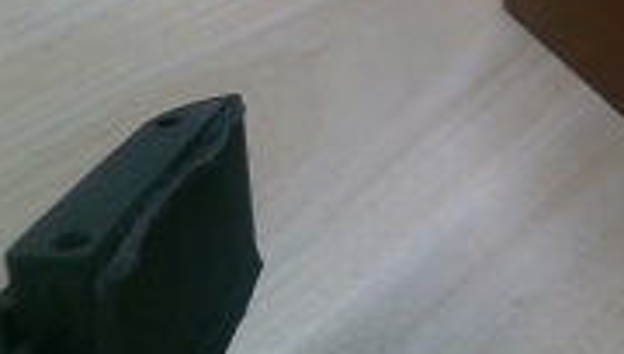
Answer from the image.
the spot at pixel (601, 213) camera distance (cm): 15
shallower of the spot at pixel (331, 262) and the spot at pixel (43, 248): spot at pixel (43, 248)
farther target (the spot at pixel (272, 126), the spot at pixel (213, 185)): spot at pixel (272, 126)
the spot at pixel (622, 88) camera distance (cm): 16
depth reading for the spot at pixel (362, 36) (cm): 18
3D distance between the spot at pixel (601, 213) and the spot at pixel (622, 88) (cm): 3
